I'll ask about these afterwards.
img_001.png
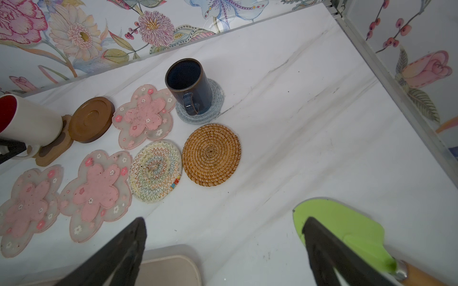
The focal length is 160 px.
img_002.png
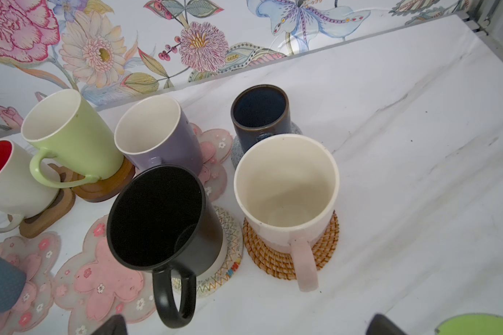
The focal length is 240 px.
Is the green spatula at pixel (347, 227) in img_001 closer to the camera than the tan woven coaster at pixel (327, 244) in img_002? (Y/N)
Y
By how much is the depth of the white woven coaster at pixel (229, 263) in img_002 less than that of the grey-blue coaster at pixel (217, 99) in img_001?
0.049 metres
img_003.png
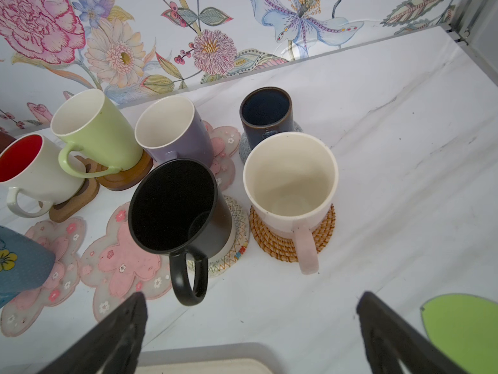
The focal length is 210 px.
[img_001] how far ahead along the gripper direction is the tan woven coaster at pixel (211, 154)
0.176 metres
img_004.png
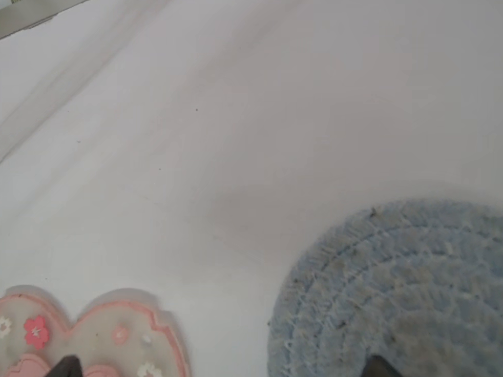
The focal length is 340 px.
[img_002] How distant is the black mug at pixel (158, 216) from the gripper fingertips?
0.192 metres
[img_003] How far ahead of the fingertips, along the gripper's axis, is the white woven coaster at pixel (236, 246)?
0.147 metres
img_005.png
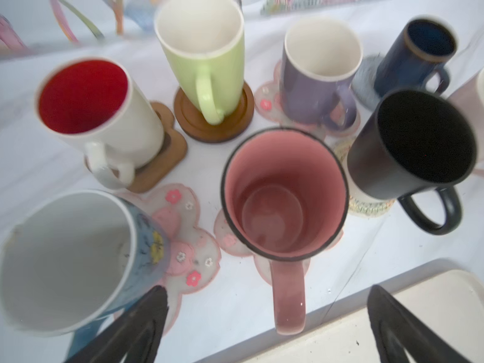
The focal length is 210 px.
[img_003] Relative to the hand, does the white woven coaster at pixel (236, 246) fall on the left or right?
left
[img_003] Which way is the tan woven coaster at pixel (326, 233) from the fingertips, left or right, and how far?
right 0.093 metres
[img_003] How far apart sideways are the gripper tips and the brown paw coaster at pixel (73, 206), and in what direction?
left 0.295 metres
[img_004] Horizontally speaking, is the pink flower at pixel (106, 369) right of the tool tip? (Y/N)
N
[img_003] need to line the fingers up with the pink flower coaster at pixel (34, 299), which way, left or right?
left
